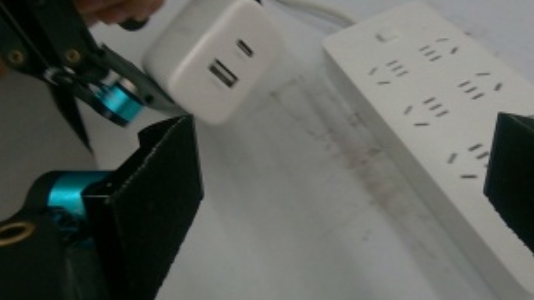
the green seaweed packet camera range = no green seaweed packet visible
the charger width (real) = 0.05 m
